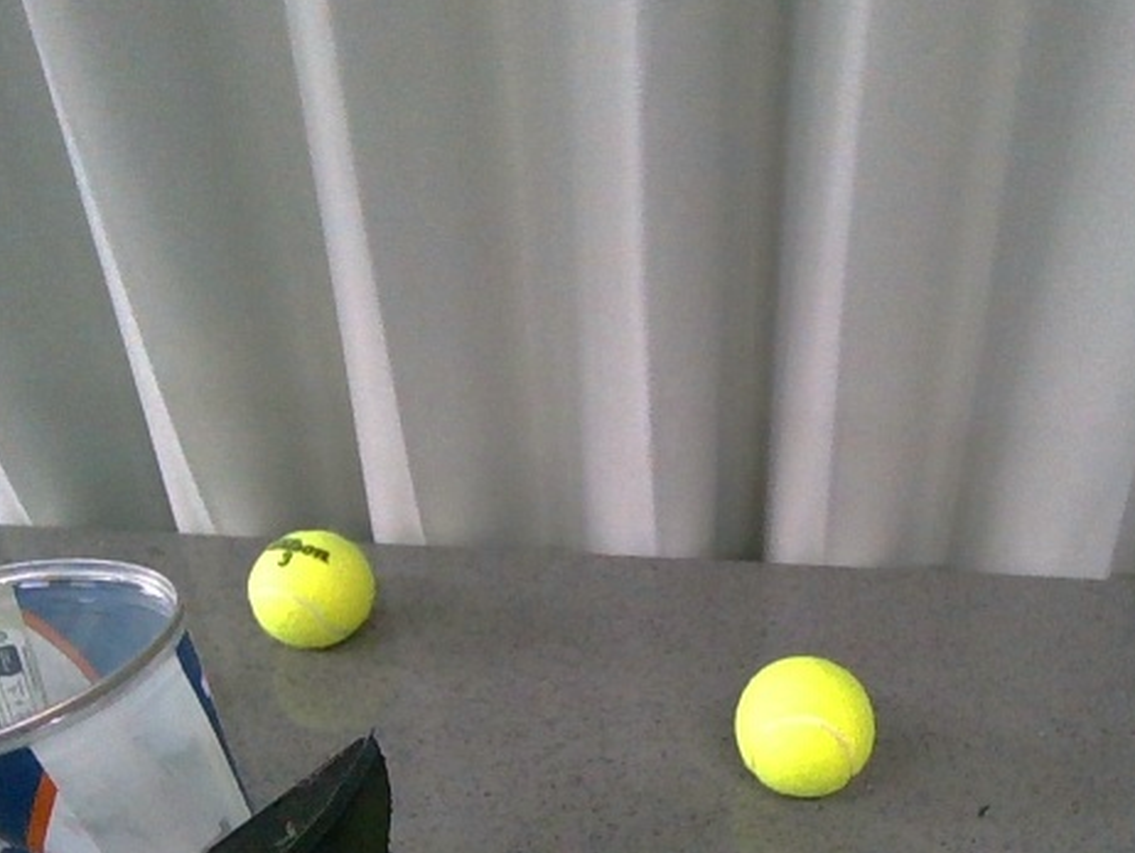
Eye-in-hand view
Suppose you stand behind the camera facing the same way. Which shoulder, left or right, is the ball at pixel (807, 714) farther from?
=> Left
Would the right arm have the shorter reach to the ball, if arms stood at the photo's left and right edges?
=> Yes
